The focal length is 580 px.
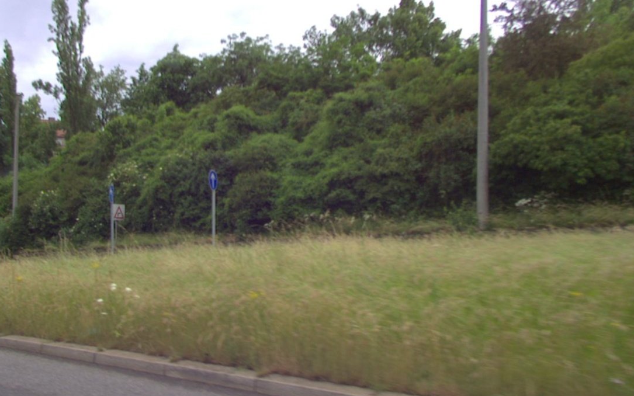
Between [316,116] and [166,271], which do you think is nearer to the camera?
[166,271]

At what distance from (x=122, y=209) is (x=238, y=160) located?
7647mm

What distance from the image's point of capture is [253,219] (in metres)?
27.8

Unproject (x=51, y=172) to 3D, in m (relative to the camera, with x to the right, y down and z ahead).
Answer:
(-21.85, -2.21, 45.60)

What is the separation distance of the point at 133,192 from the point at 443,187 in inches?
740

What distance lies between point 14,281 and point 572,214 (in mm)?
18041

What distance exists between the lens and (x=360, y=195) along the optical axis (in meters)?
26.3

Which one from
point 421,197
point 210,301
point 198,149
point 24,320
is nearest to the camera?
point 210,301

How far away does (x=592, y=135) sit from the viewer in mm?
21271

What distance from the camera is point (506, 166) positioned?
22.5 meters

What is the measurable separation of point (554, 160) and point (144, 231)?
22219 millimetres

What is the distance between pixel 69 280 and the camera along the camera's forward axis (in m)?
8.69

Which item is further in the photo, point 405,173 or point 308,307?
point 405,173

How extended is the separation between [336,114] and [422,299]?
23.1 m

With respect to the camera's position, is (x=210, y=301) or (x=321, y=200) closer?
(x=210, y=301)

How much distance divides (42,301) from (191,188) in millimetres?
23398

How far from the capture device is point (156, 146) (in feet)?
126

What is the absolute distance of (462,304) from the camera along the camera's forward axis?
6.72 metres

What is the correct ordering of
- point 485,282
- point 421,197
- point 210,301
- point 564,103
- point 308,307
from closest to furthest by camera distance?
point 308,307
point 210,301
point 485,282
point 564,103
point 421,197

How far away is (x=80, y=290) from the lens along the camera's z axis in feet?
27.5

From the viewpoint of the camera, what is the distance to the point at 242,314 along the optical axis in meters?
6.68

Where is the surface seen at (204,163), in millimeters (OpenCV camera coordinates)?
(-6031, -1827, 30748)

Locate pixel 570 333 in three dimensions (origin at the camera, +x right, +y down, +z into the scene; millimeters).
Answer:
(2090, 1121, 5323)
